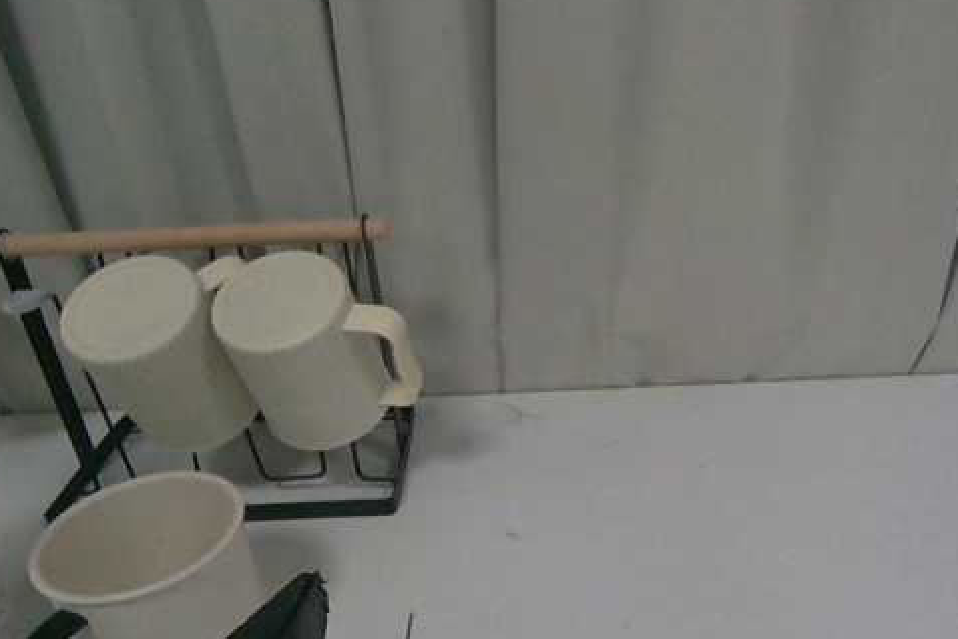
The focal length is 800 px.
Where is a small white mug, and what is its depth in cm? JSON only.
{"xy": [137, 318], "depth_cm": 42.5}
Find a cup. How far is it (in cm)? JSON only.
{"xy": [137, 553], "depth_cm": 42.3}
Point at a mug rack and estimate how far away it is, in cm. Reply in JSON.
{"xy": [364, 493], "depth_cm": 54.2}
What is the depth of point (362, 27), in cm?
47.1
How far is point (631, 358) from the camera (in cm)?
64.9
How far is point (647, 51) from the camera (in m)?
0.502
